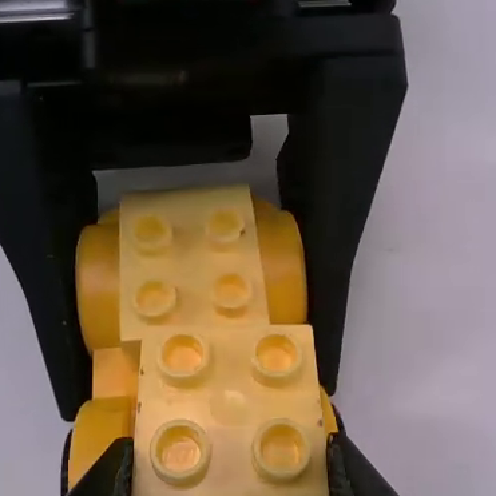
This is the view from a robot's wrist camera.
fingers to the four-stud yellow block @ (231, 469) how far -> Looks like 0.4 in.
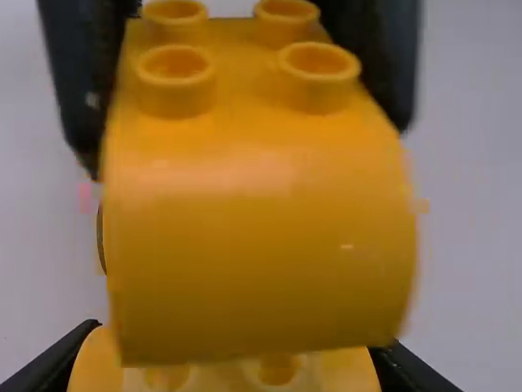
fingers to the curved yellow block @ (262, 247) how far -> Looks like 2.5 in.
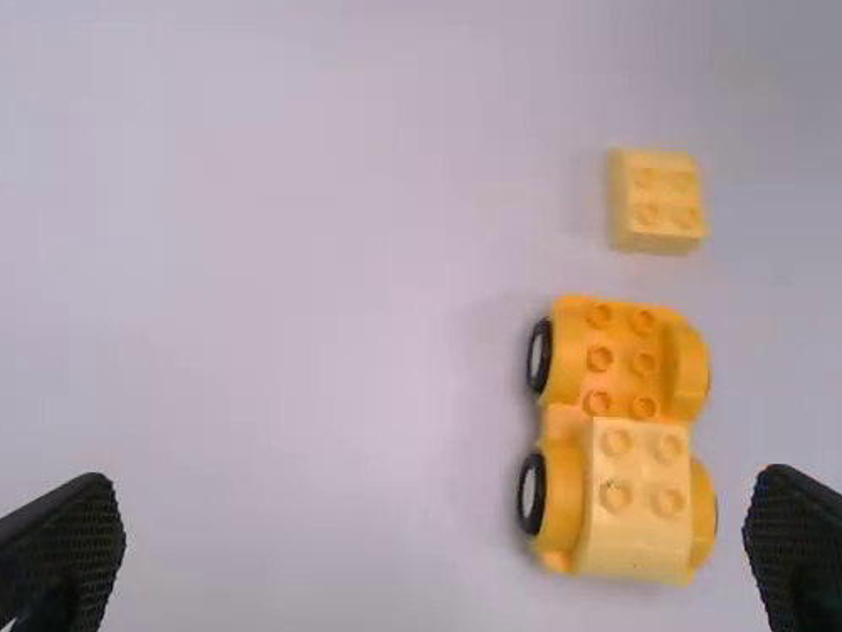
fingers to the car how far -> Looks like 5.8 in.
